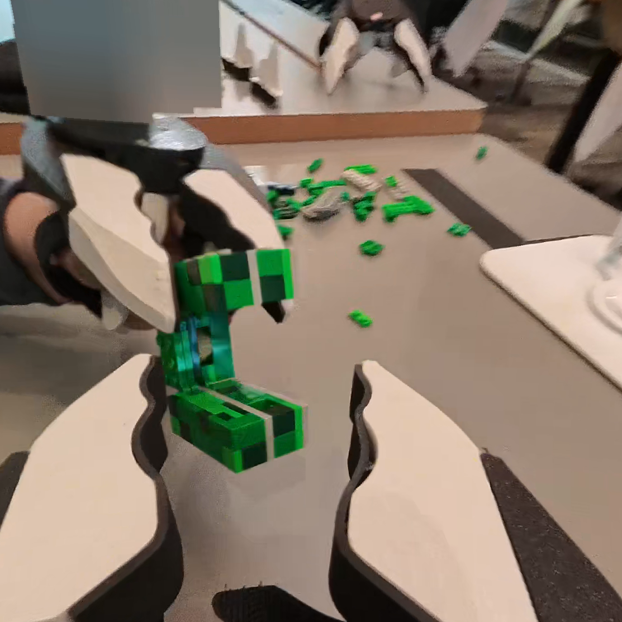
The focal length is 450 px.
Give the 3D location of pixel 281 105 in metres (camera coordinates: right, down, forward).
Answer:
(-0.045, -0.246, 0.625)

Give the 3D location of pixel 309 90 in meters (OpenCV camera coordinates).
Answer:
(-0.011, -0.290, 0.693)

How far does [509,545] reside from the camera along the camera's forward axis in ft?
0.23

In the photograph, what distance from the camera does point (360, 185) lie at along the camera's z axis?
52.0 cm

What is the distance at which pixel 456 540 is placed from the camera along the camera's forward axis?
7.0 cm

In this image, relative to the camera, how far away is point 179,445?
23.1 centimetres

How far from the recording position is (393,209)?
19.05 inches

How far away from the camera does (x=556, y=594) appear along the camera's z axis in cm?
6.3

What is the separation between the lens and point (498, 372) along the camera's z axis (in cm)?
31.7

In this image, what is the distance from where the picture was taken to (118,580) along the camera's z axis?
0.06 metres

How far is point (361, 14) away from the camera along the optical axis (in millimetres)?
688

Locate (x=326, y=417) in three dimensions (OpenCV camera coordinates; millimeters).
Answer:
(7, 65, 263)
